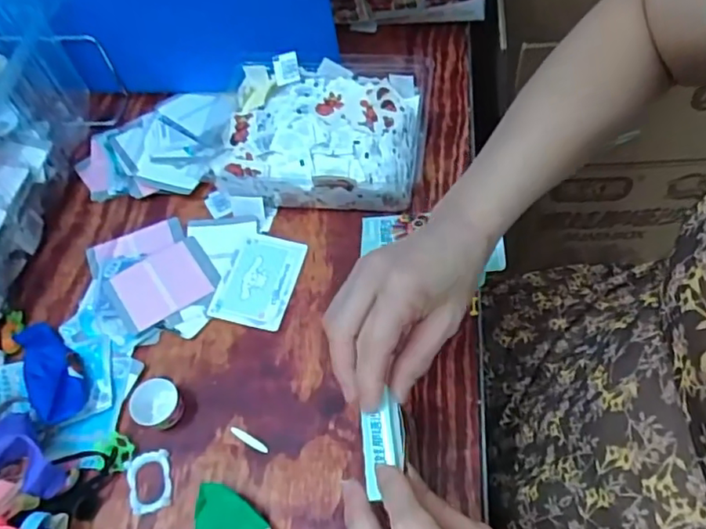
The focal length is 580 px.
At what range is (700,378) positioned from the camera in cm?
23.2

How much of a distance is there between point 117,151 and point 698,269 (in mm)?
575

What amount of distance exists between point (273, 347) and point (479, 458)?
0.191m

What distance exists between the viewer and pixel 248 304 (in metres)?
0.520

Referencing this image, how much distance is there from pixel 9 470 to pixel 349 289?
31.4cm

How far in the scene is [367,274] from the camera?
0.350 m

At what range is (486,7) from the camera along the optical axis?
68.3cm

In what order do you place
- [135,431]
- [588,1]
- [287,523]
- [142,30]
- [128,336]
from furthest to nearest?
1. [588,1]
2. [142,30]
3. [128,336]
4. [135,431]
5. [287,523]

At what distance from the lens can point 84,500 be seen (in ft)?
1.465

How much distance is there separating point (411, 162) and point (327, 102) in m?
0.106

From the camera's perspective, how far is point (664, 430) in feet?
1.057

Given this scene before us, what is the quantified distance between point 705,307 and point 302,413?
12.43 inches

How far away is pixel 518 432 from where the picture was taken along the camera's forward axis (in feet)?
1.622

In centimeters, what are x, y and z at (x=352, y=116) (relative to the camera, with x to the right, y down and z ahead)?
(0.0, -14.5, 57.5)

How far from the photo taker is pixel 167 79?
68.4cm

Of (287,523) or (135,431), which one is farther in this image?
(135,431)

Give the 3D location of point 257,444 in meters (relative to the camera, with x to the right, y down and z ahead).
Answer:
(-0.073, 0.139, 0.457)

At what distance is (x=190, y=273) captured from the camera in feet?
1.781

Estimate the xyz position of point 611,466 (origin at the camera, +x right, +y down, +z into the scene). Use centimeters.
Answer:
(16.0, 12.5, 35.1)

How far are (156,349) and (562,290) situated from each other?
36.4cm

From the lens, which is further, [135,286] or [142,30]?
[142,30]

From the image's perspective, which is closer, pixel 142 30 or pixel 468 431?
pixel 468 431

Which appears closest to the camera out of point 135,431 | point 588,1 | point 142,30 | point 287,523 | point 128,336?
point 287,523
